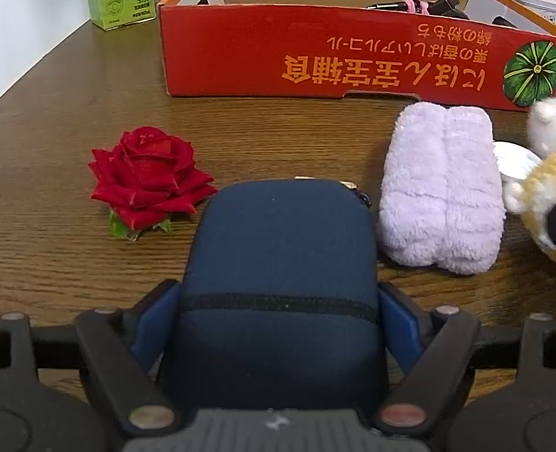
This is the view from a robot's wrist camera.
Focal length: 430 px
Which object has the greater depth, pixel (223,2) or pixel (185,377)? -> Pixel (223,2).
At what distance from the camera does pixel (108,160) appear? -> 191 mm.
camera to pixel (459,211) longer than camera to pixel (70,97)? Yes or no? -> No.
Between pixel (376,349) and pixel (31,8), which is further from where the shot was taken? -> Pixel (31,8).
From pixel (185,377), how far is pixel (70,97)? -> 286 mm.
